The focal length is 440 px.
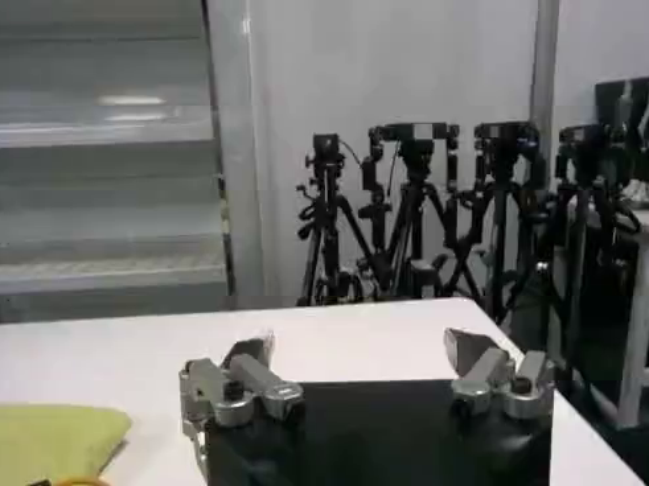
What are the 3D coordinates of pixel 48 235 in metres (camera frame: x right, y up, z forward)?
(-0.929, 0.023, 1.531)

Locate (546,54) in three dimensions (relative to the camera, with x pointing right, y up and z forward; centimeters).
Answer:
(84.7, 71.7, 161.8)

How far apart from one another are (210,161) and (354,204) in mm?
545

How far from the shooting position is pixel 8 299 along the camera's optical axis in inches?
60.66

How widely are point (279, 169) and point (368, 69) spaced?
49.9cm

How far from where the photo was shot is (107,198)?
150.8cm

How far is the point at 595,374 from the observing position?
1425 millimetres

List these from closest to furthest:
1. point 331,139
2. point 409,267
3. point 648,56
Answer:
1. point 331,139
2. point 409,267
3. point 648,56

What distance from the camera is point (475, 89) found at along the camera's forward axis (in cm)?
166.2

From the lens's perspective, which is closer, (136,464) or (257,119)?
(136,464)

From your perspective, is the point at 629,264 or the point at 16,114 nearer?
the point at 629,264

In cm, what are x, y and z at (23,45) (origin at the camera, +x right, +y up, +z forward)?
(-94.4, 61.9, 144.1)

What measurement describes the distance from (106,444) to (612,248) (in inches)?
50.63

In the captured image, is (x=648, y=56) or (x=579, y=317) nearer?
(x=579, y=317)

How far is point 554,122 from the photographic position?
168.1 centimetres

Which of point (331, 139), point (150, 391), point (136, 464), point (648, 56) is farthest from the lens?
point (648, 56)

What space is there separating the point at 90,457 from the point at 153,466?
0.184ft

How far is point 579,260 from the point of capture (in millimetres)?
1235

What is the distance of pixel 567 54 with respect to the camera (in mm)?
1630

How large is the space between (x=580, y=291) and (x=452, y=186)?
1.602ft

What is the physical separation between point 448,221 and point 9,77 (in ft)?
4.809

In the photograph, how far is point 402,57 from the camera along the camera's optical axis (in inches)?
64.15

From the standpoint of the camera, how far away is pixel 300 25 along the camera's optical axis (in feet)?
5.218
